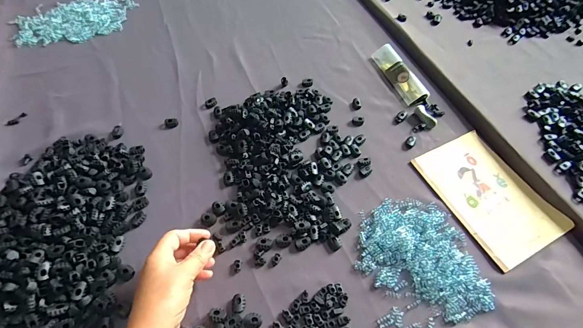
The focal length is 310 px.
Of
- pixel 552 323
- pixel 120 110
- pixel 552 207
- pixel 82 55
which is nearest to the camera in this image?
pixel 552 323

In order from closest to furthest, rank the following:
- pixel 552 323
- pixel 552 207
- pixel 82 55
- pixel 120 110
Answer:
pixel 552 323 → pixel 552 207 → pixel 120 110 → pixel 82 55

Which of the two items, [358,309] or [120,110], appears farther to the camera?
[120,110]

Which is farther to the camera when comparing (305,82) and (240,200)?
(305,82)

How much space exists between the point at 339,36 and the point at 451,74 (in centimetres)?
26.2

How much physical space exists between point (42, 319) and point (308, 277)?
322 mm

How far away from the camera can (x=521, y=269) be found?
0.430m

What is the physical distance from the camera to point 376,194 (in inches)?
19.86

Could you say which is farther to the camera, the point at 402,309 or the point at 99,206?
the point at 99,206

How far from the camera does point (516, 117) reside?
0.566 m

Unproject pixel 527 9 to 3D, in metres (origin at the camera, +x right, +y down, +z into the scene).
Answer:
(0.554, -0.362, 0.706)

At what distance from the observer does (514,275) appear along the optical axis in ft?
1.401

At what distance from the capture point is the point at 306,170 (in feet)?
1.662

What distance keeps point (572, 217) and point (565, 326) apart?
0.531 feet

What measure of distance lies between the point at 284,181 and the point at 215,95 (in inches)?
9.56

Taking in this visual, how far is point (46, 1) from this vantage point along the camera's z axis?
0.794 m

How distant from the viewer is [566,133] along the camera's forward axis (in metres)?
0.524

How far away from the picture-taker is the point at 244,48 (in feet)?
2.265

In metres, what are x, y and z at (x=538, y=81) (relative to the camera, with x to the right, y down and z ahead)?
(0.502, -0.168, 0.616)

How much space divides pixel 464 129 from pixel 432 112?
66 mm

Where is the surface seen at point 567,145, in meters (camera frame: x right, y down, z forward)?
(0.464, -0.032, 0.509)

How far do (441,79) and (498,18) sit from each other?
26.8cm

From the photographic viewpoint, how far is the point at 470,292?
1.360 ft
